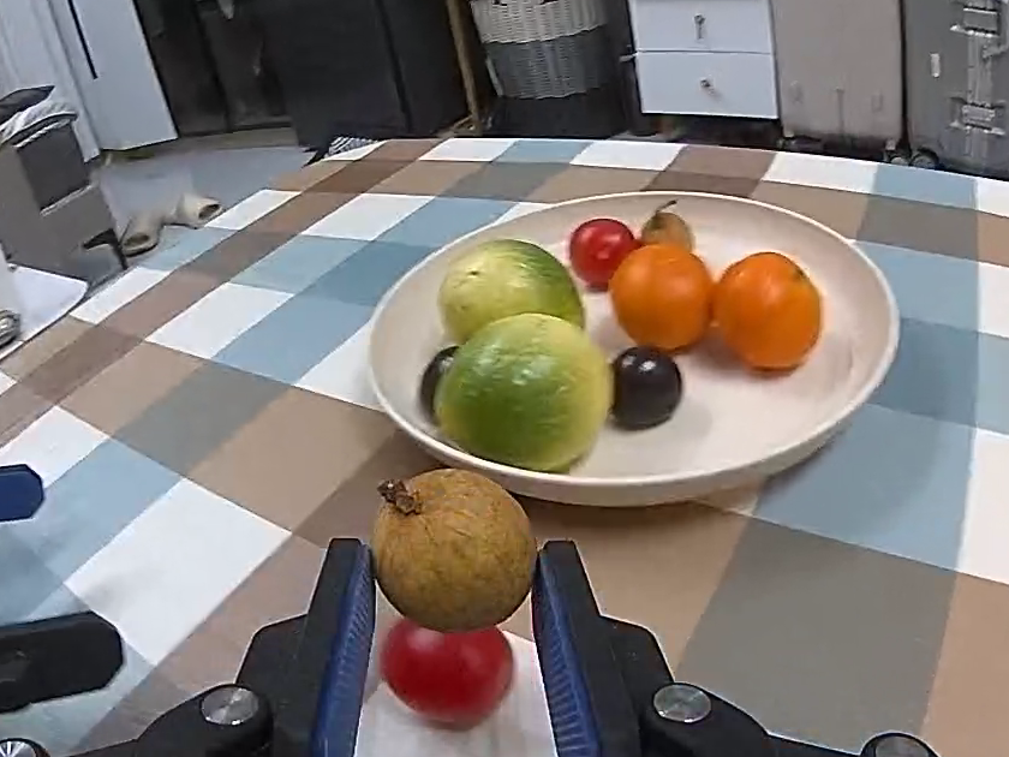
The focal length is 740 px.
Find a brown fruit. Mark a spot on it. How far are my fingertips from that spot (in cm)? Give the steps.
Where the fingertips would meet: at (457, 592), depth ≈ 12.9 cm
Brown fruit: at (452, 541), depth ≈ 11.3 cm
Ahead = object depth - fingertip depth = 11.3 - 12.9 = -1.6 cm
Right of the fingertips ≈ -0.1 cm
Down from the fingertips ≈ -1.3 cm
Distance = sqrt(ahead^2 + right^2 + down^2) = sqrt((-1.6)^2 + (-0.1)^2 + (-1.3)^2) = 2.1 cm
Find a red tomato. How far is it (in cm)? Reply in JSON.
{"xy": [452, 677], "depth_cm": 15.4}
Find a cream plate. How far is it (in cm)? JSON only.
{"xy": [739, 427], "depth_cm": 23.0}
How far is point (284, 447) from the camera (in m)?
0.28
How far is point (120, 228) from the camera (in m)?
2.23
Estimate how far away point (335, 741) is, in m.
0.08
